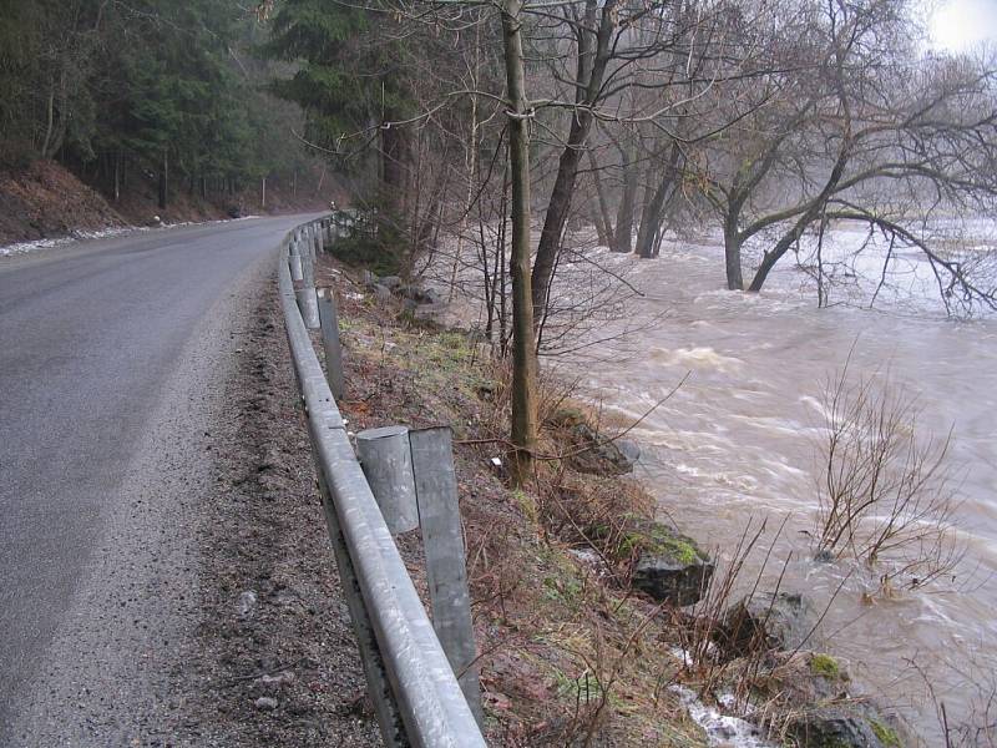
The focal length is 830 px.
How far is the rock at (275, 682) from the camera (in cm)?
274.8
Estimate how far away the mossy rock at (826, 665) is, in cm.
505.5
